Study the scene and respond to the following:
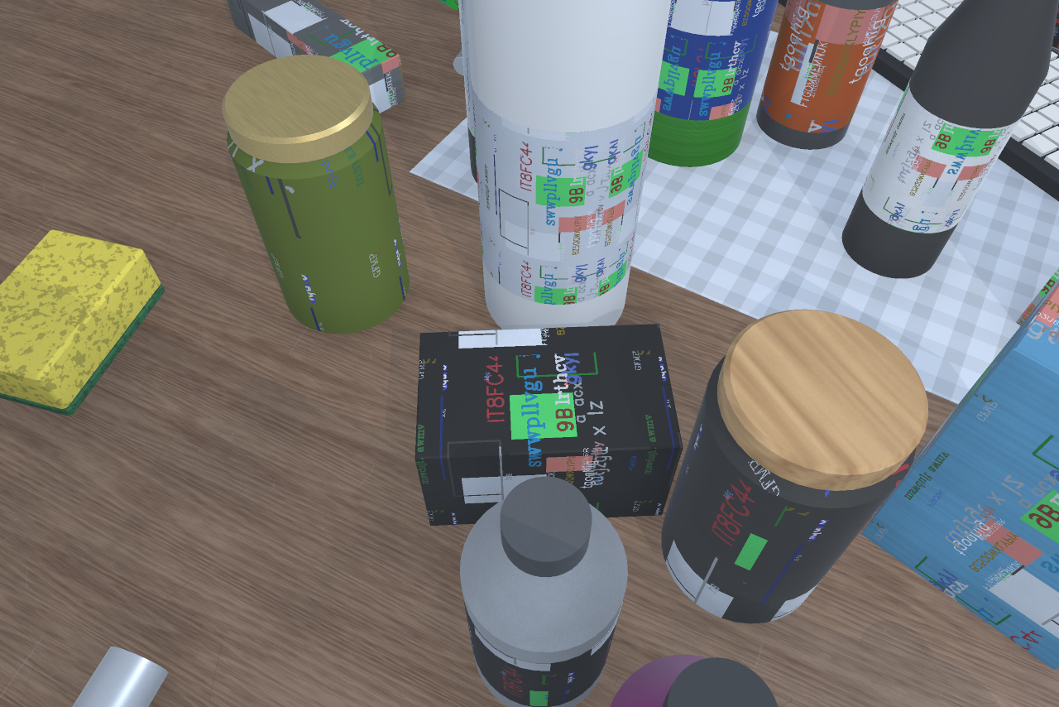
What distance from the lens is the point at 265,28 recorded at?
0.627 metres

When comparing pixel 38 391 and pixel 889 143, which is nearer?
pixel 38 391

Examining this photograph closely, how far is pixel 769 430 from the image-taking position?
26.1 cm

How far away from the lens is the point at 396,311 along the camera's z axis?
1.583ft

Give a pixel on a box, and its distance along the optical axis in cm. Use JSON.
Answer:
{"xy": [545, 418], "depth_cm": 35.4}

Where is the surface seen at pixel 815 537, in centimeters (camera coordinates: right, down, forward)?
(10.4, 6.7, 28.6)

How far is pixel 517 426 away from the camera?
35.1cm

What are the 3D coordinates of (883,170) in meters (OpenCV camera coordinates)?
(0.207, -0.107, 0.460)

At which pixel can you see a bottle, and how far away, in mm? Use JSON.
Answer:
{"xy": [543, 593], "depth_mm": 262}

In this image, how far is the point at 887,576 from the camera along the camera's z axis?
382 mm

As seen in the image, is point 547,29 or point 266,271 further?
point 266,271

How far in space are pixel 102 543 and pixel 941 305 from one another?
0.494m

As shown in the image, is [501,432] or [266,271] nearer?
[501,432]

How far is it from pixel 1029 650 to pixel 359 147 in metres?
0.390

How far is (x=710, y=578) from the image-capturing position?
1.119 feet

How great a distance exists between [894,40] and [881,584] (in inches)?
18.03

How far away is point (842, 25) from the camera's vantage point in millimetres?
498

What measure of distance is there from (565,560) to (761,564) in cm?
10.3

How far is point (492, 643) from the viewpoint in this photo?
0.925ft
